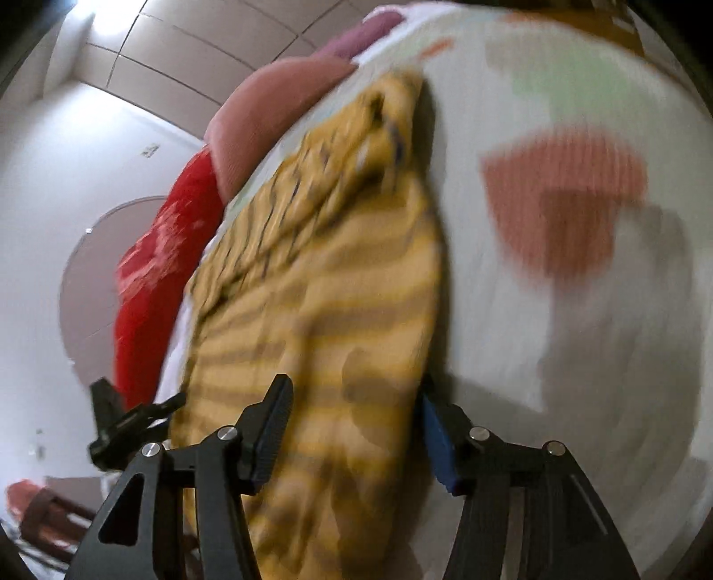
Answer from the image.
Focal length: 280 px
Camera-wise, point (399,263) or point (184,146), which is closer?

point (399,263)

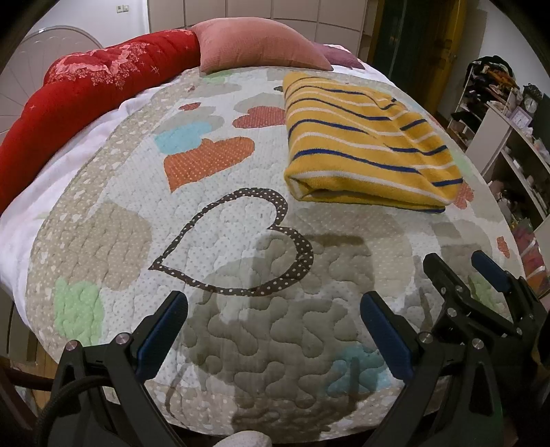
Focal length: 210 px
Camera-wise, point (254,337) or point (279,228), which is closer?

point (254,337)

